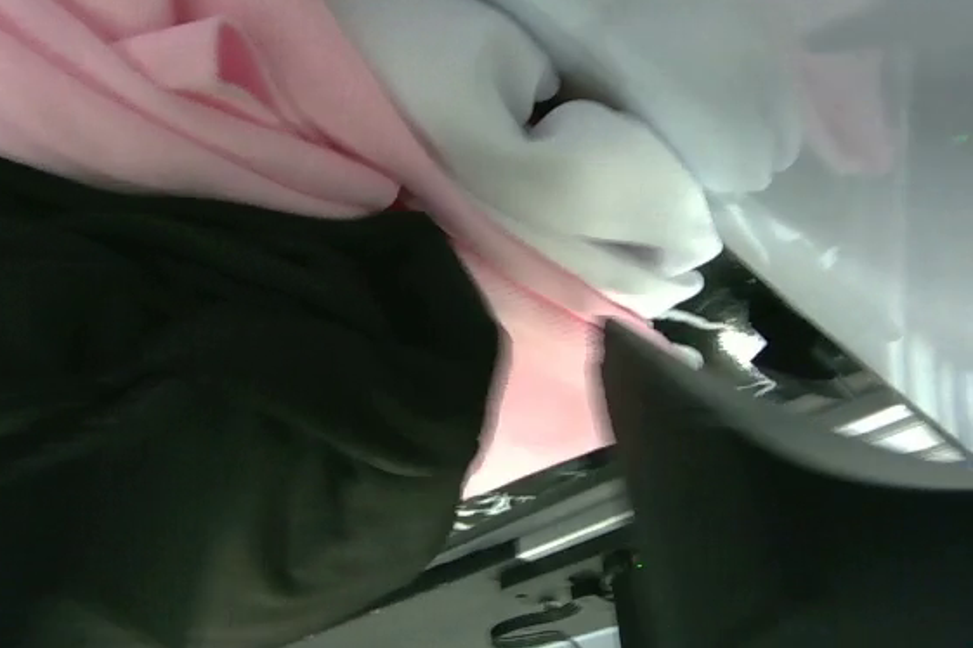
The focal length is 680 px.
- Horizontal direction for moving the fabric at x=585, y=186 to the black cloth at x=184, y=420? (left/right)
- Left.
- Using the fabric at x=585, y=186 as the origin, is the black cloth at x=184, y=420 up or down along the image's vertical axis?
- Down.
